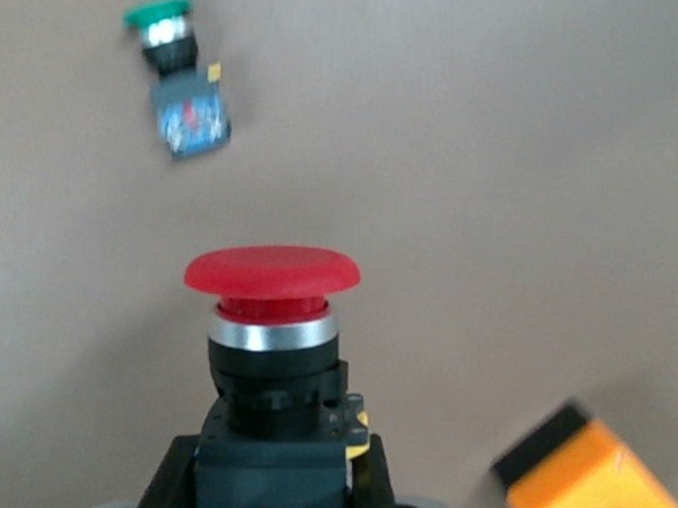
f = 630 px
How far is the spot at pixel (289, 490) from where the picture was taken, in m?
0.14
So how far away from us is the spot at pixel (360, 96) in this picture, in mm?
360
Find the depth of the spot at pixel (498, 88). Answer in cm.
37
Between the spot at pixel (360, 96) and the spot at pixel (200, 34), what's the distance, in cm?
10
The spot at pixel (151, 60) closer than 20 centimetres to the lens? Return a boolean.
False
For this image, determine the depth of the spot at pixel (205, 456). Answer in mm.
138
